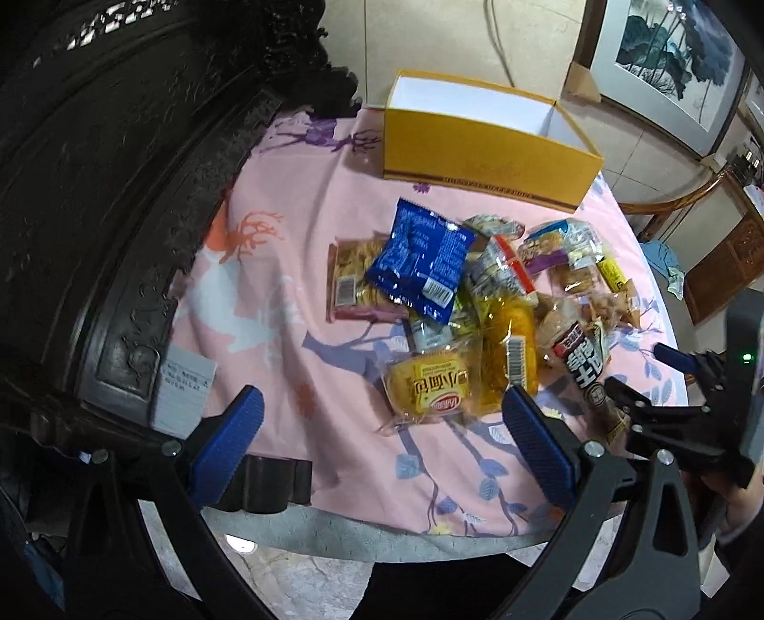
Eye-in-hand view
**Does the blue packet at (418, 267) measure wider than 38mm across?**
yes

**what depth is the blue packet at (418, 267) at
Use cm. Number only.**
27.6

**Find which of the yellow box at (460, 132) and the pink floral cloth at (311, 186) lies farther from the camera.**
pink floral cloth

